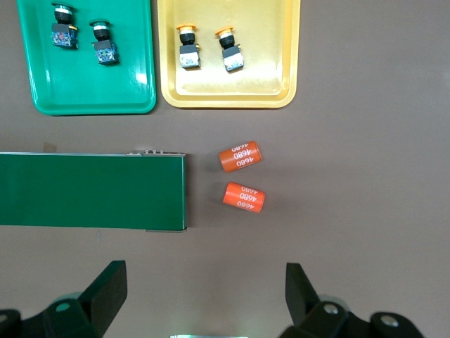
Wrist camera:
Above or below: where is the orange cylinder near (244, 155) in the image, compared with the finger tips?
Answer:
above
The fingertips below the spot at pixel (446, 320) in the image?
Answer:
no
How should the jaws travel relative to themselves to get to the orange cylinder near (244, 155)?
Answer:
50 millimetres right; 45 millimetres up; 393 millimetres forward
